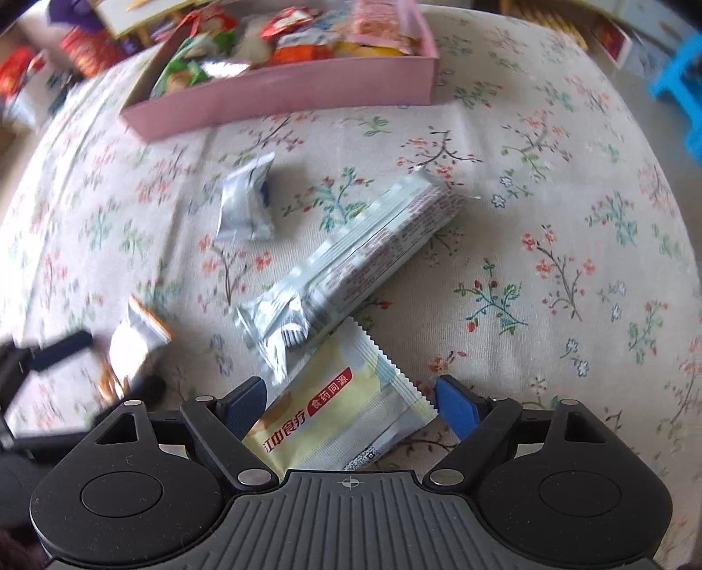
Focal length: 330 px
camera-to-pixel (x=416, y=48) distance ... 19.5 cm
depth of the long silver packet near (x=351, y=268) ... 14.2 cm
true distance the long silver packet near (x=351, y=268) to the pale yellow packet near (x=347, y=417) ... 6.3 cm
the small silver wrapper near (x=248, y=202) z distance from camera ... 17.3 cm
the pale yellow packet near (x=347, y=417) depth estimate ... 12.6 cm
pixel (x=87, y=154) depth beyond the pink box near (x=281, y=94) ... 4.3 cm
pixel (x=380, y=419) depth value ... 12.3 cm
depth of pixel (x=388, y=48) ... 19.2 cm
